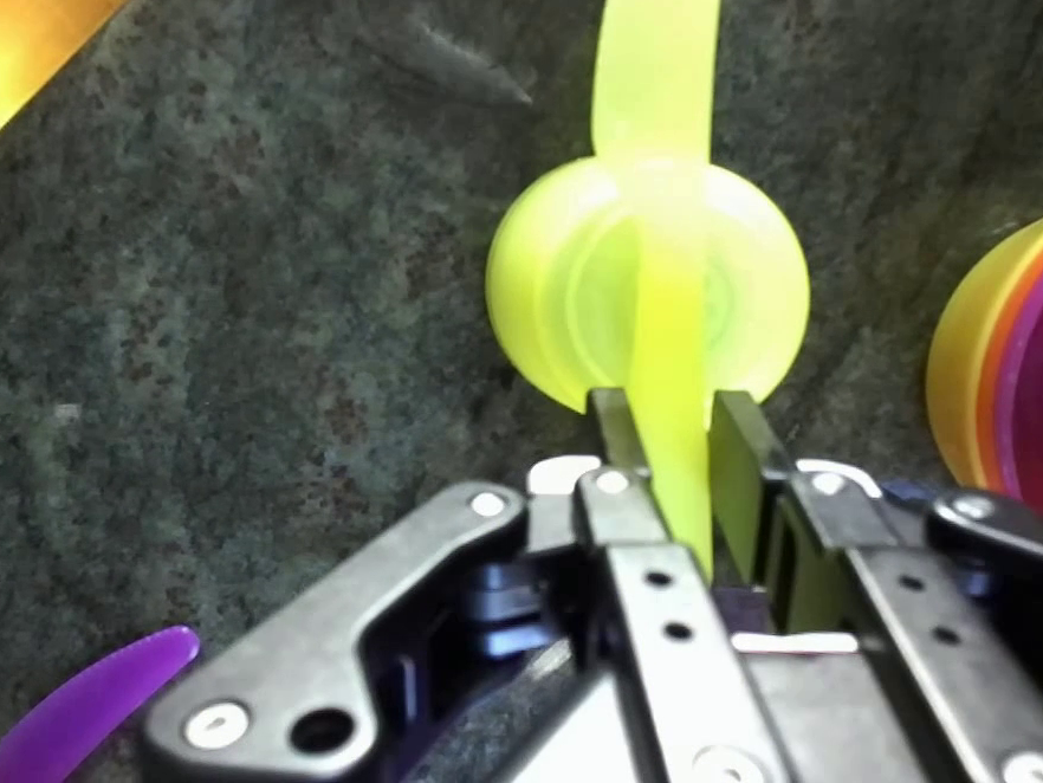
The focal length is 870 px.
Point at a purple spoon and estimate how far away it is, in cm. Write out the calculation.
Pixel: (58, 733)
Opposite edges: (67, 681), (114, 730)
Apparent span = sqrt((114 - 67)^2 + (730 - 681)^2) = 68 px
Actual span: about 2.1 cm
Distance = focal length * actual span / apparent span = 870 * 2.1 / 68 = 26.9 cm
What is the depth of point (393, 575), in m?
0.104
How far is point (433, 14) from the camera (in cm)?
24.6
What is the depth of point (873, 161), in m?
0.255
